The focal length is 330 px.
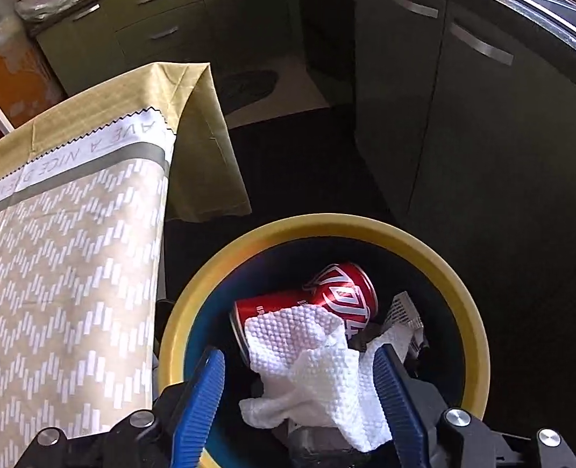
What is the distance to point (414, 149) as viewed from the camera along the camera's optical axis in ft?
2.252

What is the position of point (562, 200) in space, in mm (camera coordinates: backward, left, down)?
(-298, -328, -53)

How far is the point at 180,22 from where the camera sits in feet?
4.363

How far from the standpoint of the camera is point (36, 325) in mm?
187

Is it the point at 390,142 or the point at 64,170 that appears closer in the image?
the point at 64,170

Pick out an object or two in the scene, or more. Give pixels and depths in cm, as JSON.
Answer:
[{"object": "white paper towel", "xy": [314, 366], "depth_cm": 19.7}, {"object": "red can", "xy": [341, 291], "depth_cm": 23.8}, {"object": "yellow-rimmed bin", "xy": [470, 328], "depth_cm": 19.4}]

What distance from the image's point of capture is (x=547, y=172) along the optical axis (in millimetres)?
313

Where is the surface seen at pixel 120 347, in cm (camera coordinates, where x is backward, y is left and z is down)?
(-18.2, 10.7, 6.9)

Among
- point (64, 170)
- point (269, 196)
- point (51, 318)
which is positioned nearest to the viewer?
point (51, 318)

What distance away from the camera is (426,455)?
5.9cm

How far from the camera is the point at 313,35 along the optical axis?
116.9 centimetres

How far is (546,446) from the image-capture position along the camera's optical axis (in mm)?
49

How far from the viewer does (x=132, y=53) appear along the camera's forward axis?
4.524ft

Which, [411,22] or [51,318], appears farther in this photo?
[411,22]

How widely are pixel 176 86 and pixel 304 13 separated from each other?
1.118 m

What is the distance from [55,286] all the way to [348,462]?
251 mm

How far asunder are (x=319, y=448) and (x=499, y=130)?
45.2 centimetres

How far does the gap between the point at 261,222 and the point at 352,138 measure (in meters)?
0.478
